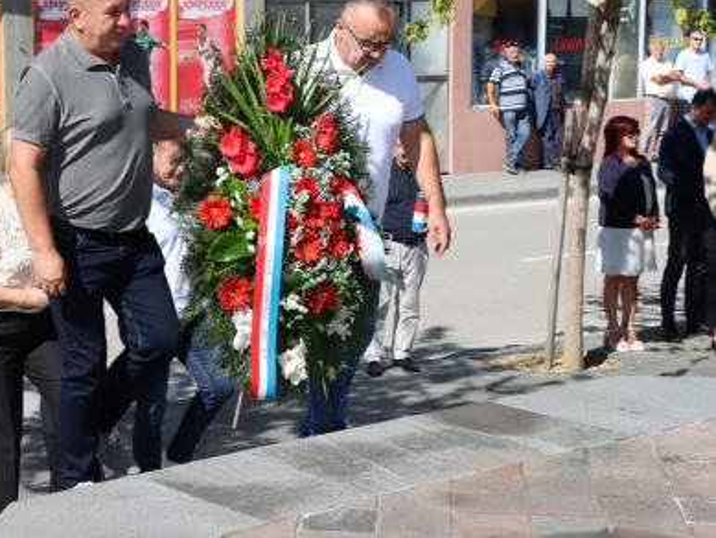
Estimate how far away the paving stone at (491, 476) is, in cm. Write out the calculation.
Opposite edges: (450, 482), (524, 477)
Real span ≈ 26.6 cm
Span in the image = sqrt((524 - 450)^2 + (482 - 477)^2) = 74 px
Focal length ≈ 1520 px
Distance = focal length * real span / span in the image = 1520 * 26.6 / 74 = 546.4 cm
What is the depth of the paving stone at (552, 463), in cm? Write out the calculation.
Opposite edges: (525, 472), (588, 460)
Real span ≈ 23.8 cm
Span in the image = sqrt((588 - 525)^2 + (472 - 460)^2) = 64 px
Distance = focal length * real span / span in the image = 1520 * 23.8 / 64 = 565.2 cm
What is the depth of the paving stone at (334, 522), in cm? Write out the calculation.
Opposite edges: (301, 518), (376, 521)
Real span ≈ 24.7 cm
Span in the image = sqrt((376 - 301)^2 + (521 - 518)^2) = 75 px
Distance = focal length * real span / span in the image = 1520 * 24.7 / 75 = 500.6 cm
